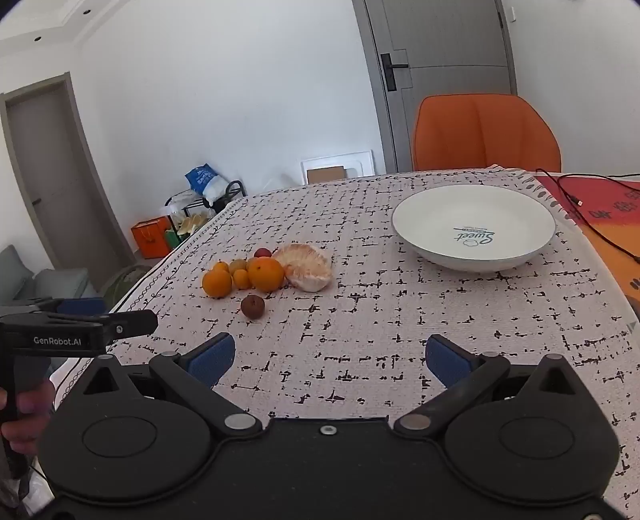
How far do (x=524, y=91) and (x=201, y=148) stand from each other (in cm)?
215.7

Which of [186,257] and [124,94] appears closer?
[186,257]

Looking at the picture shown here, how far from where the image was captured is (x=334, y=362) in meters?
0.240

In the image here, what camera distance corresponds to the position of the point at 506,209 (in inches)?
13.97

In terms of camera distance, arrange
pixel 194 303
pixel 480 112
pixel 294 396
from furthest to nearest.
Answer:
pixel 480 112 → pixel 194 303 → pixel 294 396

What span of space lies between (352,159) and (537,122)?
1237 millimetres

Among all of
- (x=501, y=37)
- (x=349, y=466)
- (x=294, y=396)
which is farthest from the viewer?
(x=501, y=37)

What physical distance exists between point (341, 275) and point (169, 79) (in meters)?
2.219

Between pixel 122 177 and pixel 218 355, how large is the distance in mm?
2890

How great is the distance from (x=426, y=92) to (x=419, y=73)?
123 mm

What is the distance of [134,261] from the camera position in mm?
2434

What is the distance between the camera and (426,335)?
0.240 meters

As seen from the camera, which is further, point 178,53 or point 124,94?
point 124,94

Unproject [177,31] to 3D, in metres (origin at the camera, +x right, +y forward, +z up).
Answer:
(-1.069, 1.416, 1.648)

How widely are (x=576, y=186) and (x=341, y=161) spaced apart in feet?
4.966

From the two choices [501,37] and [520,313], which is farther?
[501,37]

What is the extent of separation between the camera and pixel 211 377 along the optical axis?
0.101m

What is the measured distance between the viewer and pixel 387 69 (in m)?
1.430

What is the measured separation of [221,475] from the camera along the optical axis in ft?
0.129

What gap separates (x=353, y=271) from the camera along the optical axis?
0.345 meters

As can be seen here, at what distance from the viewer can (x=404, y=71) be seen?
4.641ft

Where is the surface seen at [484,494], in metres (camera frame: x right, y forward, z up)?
(0.025, 0.032, -0.037)

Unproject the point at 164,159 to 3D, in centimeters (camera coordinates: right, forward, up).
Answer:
(-131.1, 202.0, 83.5)
